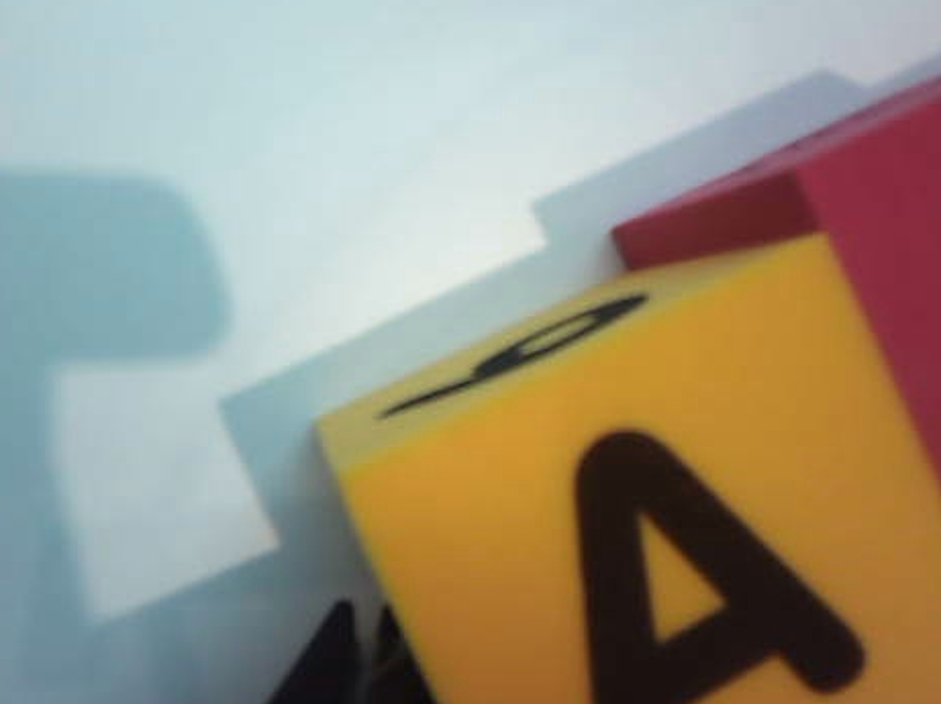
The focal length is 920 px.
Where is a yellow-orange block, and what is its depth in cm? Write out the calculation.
Pixel: (656, 527)
Endpoints: (431, 679), (925, 458)
Size in pixels = sqrt((925 - 431)**2 + (679 - 458)**2) = 541 px
Physical size ~ 4.8 cm
Depth = focal length * physical size / size in pixels = 920 * 4.8 / 541 = 8.2 cm
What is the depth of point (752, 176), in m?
0.099
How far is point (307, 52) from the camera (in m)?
0.128
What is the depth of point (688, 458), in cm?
8.2
